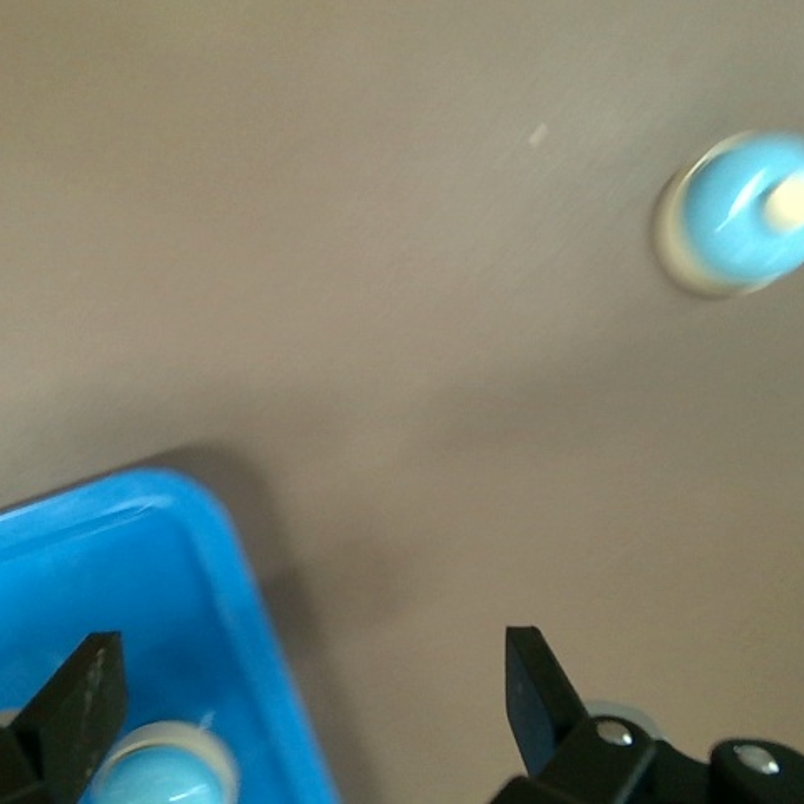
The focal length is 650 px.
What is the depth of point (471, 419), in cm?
29.9
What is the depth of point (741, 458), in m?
0.305
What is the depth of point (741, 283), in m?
0.274
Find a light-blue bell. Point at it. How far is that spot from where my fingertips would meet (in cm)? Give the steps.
Where the fingertips would meet: at (314, 640), depth ≈ 16.4 cm
Light-blue bell: at (742, 216), depth ≈ 25.7 cm
Ahead = object depth − fingertip depth = 25.7 − 16.4 = 9.3 cm
Right of the fingertips ≈ 16.5 cm
Down from the fingertips ≈ -13.5 cm
Total distance = √(ahead² + right² + down²) = √(9.3² + 16.5² + (-13.5)²) = 23.3 cm
